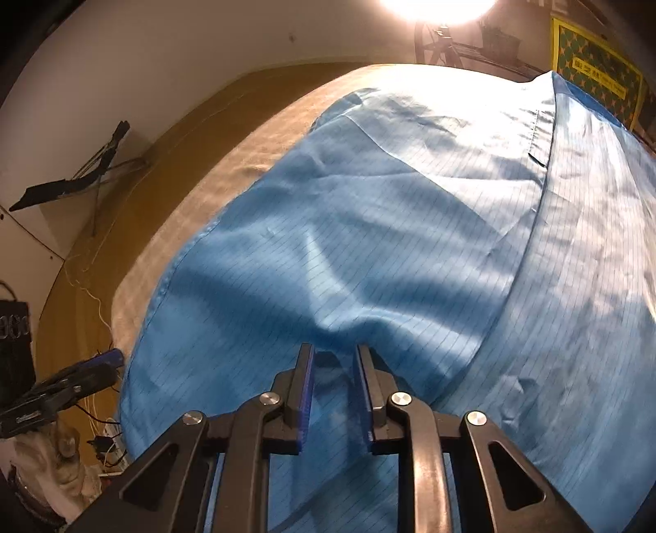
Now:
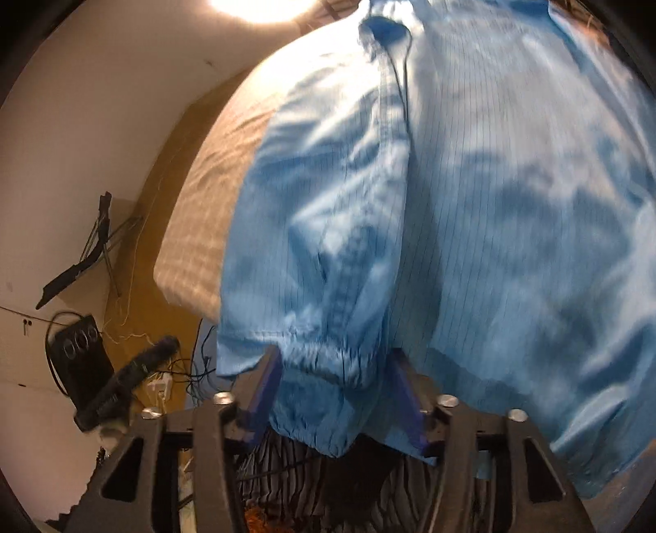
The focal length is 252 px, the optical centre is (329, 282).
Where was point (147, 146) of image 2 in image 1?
[189, 92]
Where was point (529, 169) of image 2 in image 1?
out of view
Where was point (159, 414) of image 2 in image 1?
on the gripper
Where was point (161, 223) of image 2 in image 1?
[163, 184]
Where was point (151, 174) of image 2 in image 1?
[180, 123]
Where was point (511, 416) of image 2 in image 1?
on the gripper
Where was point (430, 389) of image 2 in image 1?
on the gripper
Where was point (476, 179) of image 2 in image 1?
out of view
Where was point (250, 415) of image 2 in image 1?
on the gripper
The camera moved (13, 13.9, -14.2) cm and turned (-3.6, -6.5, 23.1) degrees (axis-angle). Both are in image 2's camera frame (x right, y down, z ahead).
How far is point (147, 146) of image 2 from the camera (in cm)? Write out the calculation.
Same point in image 1: (189, 92)
Lens distortion: too large to triangulate
Depth ≈ 164.5 cm
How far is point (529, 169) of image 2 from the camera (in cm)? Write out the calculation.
Same point in image 1: out of view, so can't triangulate
Depth ≈ 10.8 cm
